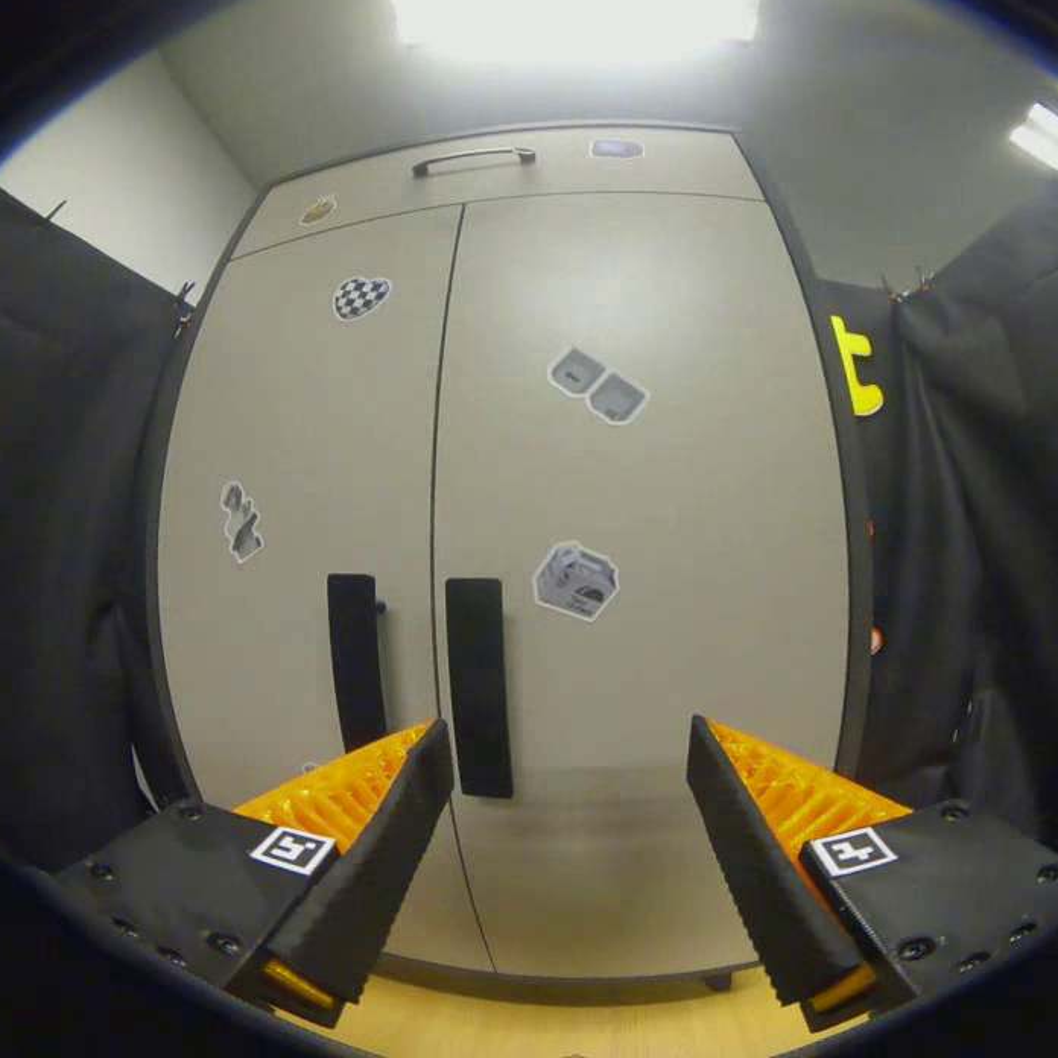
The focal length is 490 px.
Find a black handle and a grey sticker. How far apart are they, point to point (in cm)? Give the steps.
Black handle: pixel (473, 596), depth ≈ 24.2 cm
Grey sticker: pixel (575, 584), depth ≈ 27.1 cm
Gap in the image plane ≈ 5.2 cm
Depth gap = 27.1 - 24.2 = 2.9 cm
Total distance = √(gap in the image plane² + depth gap²) = √(5.2² + 2.9²) = 6.0 cm
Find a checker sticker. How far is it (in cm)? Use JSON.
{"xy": [365, 292], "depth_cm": 30.6}
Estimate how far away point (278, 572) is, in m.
0.281
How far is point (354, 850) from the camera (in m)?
0.070
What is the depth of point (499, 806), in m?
0.255
